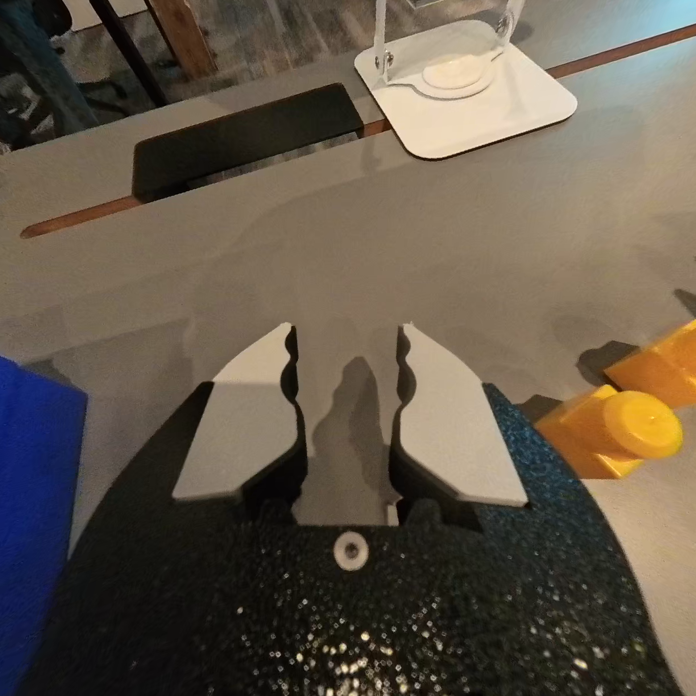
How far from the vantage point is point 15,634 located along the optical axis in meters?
0.140

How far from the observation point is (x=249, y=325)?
0.736 ft

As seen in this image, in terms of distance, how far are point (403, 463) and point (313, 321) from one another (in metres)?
0.160

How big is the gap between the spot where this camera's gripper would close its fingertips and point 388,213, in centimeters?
15.7

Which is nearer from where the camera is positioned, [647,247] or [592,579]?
[592,579]

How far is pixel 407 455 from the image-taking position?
0.231 feet

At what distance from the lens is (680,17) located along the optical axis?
0.314 m

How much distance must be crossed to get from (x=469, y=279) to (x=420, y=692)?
8.63 inches

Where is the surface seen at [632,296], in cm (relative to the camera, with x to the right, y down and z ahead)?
(19.1, -3.5, 19.6)

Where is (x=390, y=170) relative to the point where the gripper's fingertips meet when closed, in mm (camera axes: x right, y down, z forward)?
(40, -157, 130)

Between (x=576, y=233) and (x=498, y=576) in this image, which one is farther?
(x=576, y=233)

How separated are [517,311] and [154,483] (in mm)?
218

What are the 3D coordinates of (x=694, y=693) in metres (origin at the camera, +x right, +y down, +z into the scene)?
(0.145, 0.144, 0.122)

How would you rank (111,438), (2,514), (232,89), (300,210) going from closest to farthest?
(2,514) < (111,438) < (300,210) < (232,89)

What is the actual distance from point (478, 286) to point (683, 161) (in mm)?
206

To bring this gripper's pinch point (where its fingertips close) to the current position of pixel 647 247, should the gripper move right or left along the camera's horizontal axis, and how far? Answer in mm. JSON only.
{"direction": "right", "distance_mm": 214}

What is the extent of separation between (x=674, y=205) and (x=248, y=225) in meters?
0.341

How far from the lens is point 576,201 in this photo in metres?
0.233

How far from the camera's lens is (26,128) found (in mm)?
1540

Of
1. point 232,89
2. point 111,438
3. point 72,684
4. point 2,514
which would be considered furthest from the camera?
point 232,89

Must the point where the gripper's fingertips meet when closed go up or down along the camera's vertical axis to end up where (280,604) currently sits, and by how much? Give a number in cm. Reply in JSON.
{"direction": "down", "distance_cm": 4.8}

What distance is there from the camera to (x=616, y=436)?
0.382ft

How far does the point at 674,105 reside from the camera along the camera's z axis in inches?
10.33

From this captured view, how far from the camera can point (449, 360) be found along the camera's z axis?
102 mm

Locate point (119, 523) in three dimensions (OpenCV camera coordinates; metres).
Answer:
(-0.044, 0.034, 0.057)

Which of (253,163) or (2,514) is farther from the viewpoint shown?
(253,163)

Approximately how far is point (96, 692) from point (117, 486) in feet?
0.114
